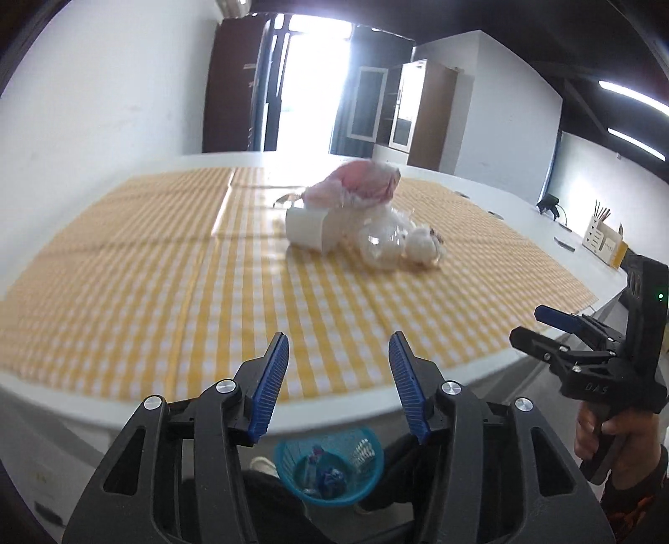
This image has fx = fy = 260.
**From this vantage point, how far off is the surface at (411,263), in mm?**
354 mm

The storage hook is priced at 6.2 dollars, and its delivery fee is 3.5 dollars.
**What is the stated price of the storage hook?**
The stated price of the storage hook is 6.2 dollars.

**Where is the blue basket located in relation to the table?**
The blue basket is on the floor, below the front edge of the table.

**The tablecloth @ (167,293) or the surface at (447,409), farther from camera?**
The tablecloth @ (167,293)

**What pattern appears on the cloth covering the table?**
The cloth has a yellow and white checked pattern.

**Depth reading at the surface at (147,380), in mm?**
147 mm

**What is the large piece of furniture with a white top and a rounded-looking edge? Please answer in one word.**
Table

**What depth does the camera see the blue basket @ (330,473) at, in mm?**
620 mm

